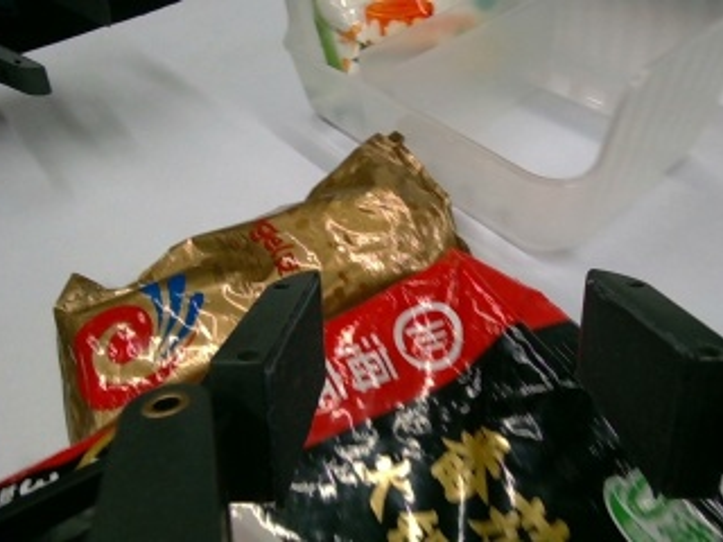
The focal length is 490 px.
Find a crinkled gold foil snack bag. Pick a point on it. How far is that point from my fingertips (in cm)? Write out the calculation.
Where the fingertips would meet: at (449, 299), depth ≈ 11.2 cm
Crinkled gold foil snack bag: at (367, 231), depth ≈ 21.3 cm
Ahead = object depth - fingertip depth = 21.3 - 11.2 = 10.1 cm
Right of the fingertips ≈ -2.7 cm
Down from the fingertips ≈ -2.4 cm
Straight-line distance = √(ahead² + right² + down²) = √(10.1² + (-2.7)² + (-2.4)²) = 10.7 cm
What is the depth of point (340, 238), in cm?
21.0
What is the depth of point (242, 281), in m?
0.204
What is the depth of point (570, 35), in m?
0.297
